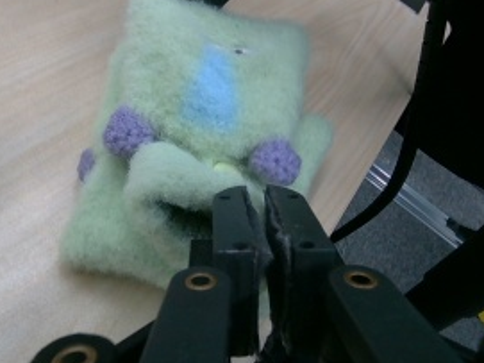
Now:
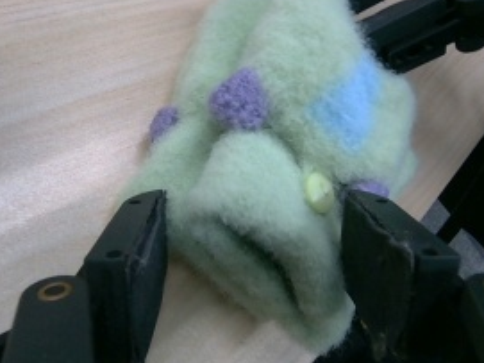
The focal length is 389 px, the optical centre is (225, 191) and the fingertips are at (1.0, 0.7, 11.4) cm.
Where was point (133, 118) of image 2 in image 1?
[63, 164]
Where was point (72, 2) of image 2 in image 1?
out of view
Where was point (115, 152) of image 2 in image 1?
[51, 197]
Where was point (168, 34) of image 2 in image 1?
[85, 82]
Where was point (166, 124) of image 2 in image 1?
[89, 163]
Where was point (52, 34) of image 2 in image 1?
out of view
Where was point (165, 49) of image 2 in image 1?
[84, 96]
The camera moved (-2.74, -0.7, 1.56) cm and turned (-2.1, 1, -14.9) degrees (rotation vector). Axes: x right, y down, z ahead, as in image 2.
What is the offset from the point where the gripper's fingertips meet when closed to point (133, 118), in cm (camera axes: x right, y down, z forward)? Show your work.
Match in image 1: (63, 164)
Lens distortion: small
With the camera's turn undone = (63, 164) rotated by (2.1, -1, 14.9) degrees = (69, 107)
Shift in x = 69 − 133 = -64 px
Pixels from centre = 69 − 225 = -156 px
Depth = (focal length × move right − pixels from centre × move ahead) ÷ shift = (389 × (-2.74) − (-156) × 1.56) ÷ (-64) = (-1065.86 − (-243.36)) ÷ (-64) = -822.5 ÷ (-64) = 12.9 cm
Right of the camera = (x − centre x) × depth ÷ focal length = (133 − 225) × 12.9 ÷ 389 = -3.1 cm
Down from the camera = (y − centre y) × depth ÷ focal length = (118 − 191) × 12.9 ÷ 389 = -2.4 cm
From the fingertips = (right, down, depth) − fingertips = (-3.1, -2.4, 12.9) − (1.0, 0.7, 11.4) = (-4.1, -3.1, 1.5) cm
Between the fingers? no
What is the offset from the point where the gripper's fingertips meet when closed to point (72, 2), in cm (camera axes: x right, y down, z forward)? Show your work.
Match in image 1: out of view, so can't triangulate
Depth by eye ≈ 13.3 cm
Right of the camera = (x − centre x) × depth ÷ focal length = (72 − 225) × 13.3 ÷ 389 = -5.2 cm
Down from the camera = (y − centre y) × depth ÷ focal length = (2 − 191) × 13.3 ÷ 389 = -6.5 cm
From the fingertips = (right, down, depth) − fingertips = (-5.2, -6.5, 13.3) − (1.0, 0.7, 11.4) = (-6.2, -7.2, 1.9) cm
Between the fingers? no
